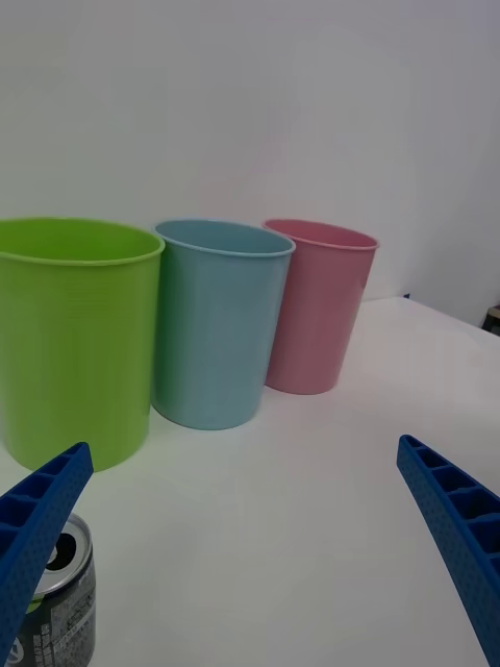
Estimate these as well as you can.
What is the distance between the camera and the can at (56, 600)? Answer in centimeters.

Looks like 21.4 centimeters.

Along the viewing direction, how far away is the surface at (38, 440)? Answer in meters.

I'd say 0.377 meters.

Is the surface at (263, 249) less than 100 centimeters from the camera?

yes

